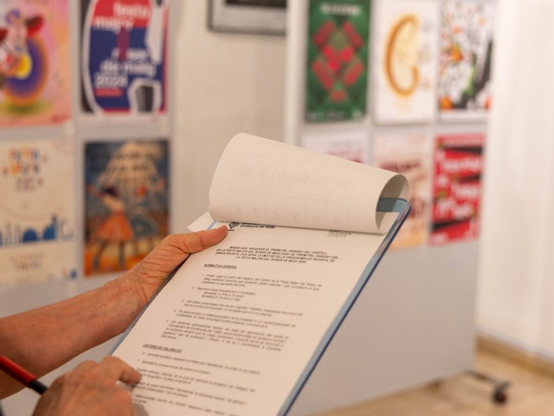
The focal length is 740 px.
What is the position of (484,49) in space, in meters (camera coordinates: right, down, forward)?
(0.85, -0.65, 3.05)

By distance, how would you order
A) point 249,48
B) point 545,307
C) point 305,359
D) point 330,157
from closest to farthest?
point 305,359 < point 330,157 < point 249,48 < point 545,307

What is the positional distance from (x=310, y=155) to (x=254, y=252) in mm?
168

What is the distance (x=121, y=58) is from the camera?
7.69ft

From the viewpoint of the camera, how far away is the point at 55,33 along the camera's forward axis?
2.21 metres

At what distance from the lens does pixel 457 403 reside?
124 inches

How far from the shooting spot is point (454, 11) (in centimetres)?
292

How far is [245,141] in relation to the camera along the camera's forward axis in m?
1.17

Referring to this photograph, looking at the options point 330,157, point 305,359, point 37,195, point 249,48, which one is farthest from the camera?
point 249,48

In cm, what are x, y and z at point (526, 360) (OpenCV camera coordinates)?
(120, 74, 358)

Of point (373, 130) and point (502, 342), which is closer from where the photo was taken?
point (373, 130)

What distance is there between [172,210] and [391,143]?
0.88 metres

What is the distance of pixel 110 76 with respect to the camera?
2.33 meters

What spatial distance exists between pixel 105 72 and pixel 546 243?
2.20m

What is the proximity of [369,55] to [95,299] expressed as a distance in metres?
1.80

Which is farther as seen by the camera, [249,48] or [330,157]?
[249,48]

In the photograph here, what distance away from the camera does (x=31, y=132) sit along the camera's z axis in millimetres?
2211

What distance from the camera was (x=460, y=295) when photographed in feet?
10.3

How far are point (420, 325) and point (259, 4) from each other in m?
1.42

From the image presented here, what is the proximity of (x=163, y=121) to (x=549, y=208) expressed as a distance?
1917 millimetres

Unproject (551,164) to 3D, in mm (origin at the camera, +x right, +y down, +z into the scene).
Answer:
(1260, -198, 3409)

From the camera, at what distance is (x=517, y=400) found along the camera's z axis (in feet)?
10.6

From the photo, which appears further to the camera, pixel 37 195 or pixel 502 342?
pixel 502 342
